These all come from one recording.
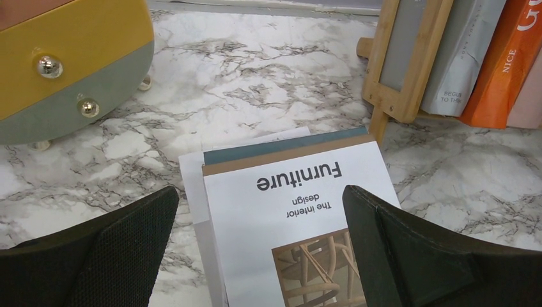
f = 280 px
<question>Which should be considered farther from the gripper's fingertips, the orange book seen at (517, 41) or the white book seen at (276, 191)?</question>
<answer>The orange book.</answer>
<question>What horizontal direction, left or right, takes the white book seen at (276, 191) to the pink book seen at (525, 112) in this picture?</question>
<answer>Right.</answer>
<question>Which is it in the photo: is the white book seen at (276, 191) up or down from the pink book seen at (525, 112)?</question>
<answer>Down.</answer>
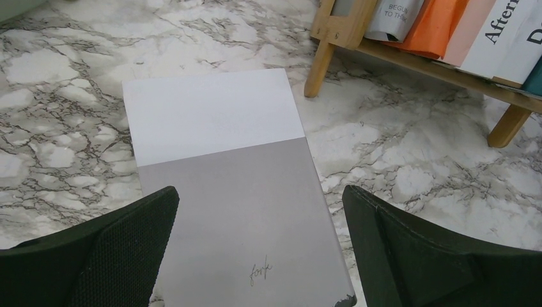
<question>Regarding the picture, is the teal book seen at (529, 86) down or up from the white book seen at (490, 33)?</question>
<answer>Down.</answer>
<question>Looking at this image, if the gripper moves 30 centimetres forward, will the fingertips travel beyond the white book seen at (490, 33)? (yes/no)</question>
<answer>Yes.</answer>
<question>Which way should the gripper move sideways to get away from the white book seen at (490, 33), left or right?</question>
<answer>Left.</answer>
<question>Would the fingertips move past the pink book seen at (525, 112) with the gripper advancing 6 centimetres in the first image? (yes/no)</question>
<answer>No.</answer>
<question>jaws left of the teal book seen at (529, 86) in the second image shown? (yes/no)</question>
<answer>Yes.</answer>
